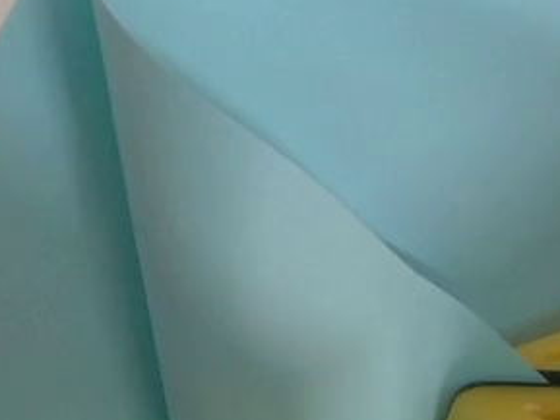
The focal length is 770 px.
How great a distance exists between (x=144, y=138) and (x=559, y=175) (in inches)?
2.85

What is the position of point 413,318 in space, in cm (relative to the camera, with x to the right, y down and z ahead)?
(1.8, 1.5, 10.2)

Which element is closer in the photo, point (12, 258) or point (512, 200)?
point (12, 258)

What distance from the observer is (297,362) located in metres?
0.09

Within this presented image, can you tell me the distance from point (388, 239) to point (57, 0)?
50mm

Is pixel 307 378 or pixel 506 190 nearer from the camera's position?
pixel 307 378

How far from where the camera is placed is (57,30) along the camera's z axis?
79 mm

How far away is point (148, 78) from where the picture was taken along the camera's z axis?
8.2cm

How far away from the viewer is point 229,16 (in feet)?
0.30

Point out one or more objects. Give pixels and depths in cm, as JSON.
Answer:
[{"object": "sheet", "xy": [324, 217], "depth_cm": 9.4}]

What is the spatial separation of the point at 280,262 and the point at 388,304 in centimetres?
1.8

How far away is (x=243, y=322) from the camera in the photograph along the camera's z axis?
8.7cm

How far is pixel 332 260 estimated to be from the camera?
9.4 cm

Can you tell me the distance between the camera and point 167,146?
0.270 feet

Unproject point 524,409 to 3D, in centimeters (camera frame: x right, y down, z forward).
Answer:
(3.2, 2.6, 9.7)

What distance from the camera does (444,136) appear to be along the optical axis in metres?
0.11

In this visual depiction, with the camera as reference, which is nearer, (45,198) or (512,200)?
(45,198)
